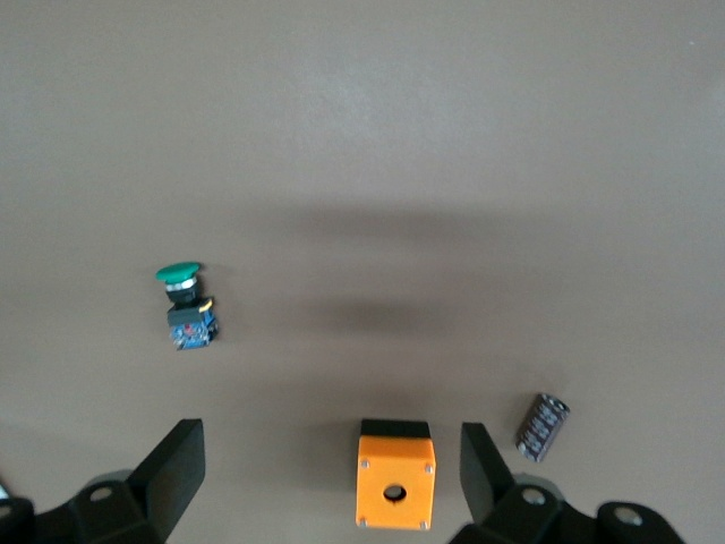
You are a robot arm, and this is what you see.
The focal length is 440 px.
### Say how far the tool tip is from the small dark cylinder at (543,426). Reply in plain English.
The distance from the fingertips to the small dark cylinder at (543,426) is 34.1 cm.

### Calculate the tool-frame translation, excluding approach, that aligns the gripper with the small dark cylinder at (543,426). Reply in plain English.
To center the small dark cylinder at (543,426) on the tool axis, the gripper moves 19.0 cm right and 12.3 cm down.

